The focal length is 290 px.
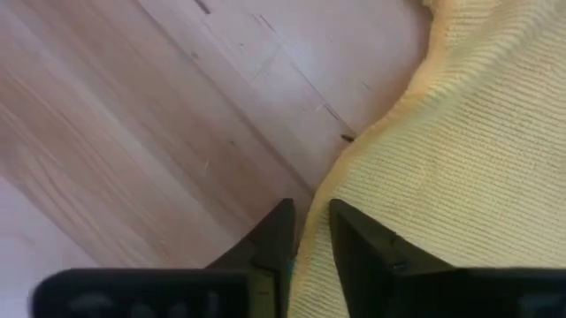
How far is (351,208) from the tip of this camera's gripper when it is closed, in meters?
0.02

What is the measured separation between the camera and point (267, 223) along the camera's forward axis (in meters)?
0.08

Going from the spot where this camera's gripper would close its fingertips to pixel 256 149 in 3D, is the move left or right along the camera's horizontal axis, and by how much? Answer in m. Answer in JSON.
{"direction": "left", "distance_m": 0.020}

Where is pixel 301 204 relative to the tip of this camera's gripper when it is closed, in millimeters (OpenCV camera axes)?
(-5, -3, -9)

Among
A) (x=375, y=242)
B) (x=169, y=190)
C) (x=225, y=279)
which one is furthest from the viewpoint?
(x=169, y=190)

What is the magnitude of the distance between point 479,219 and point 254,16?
4.07 inches

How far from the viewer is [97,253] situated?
94 millimetres

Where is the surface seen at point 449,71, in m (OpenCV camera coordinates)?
(0.053, -0.028, 0.091)

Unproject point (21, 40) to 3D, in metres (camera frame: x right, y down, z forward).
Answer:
(-0.079, -0.036, 0.085)

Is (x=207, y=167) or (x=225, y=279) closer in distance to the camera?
(x=225, y=279)

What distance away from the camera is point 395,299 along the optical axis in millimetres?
63

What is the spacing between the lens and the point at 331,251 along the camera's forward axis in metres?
0.10

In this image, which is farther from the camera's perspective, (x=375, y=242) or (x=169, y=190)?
(x=169, y=190)

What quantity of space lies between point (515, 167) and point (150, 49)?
0.423ft

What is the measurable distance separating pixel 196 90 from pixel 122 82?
0.075 feet

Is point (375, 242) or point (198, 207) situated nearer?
point (375, 242)

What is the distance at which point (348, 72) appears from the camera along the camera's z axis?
97 mm

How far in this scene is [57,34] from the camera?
3.40 inches

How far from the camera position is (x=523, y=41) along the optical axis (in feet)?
0.30

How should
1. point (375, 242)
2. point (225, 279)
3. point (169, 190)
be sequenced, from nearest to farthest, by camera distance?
point (225, 279) < point (375, 242) < point (169, 190)

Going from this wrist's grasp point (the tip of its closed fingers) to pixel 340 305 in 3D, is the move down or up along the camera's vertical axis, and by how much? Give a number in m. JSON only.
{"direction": "down", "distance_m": 0.033}

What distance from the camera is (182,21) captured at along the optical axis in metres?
0.09

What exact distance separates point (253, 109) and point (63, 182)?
0.07 meters

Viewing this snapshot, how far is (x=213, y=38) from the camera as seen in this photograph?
3.59 inches

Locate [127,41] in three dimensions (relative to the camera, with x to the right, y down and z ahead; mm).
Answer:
(-49, -37, 89)

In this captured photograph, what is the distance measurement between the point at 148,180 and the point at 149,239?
0.066ft
